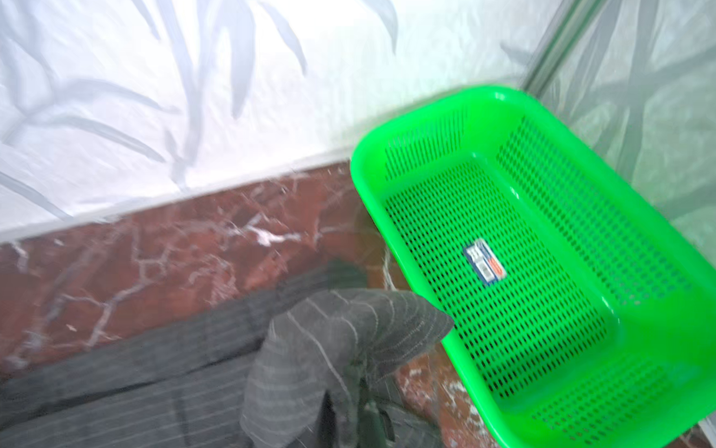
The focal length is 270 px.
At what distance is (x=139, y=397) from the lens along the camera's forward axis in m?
0.307

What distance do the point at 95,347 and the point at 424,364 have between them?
0.431 meters

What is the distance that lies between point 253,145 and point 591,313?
516mm

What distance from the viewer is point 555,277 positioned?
36.9 cm

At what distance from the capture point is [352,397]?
0.078 metres

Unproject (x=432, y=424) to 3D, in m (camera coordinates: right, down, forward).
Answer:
(0.082, 0.211, 0.307)

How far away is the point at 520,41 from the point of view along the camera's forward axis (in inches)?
16.81

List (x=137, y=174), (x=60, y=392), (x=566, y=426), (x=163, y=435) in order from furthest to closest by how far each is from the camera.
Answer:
1. (x=137, y=174)
2. (x=60, y=392)
3. (x=163, y=435)
4. (x=566, y=426)

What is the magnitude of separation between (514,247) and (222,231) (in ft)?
1.389

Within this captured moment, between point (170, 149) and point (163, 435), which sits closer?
point (163, 435)

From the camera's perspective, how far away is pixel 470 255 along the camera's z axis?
0.384 metres

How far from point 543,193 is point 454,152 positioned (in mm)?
133

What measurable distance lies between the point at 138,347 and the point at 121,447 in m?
0.099

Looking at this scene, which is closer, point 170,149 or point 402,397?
point 402,397

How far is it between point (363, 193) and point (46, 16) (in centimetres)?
34.6

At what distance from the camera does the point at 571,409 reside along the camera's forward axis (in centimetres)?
28.5

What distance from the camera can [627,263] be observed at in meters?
0.325

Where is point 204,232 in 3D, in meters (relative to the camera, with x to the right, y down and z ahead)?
(-0.238, 0.013, 0.411)

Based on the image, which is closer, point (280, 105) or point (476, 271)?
point (476, 271)

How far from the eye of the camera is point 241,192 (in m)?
0.442

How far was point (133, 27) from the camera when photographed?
11.03 inches

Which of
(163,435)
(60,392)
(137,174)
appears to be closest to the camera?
(163,435)

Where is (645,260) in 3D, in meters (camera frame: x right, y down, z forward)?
(0.305, 0.037, 0.308)
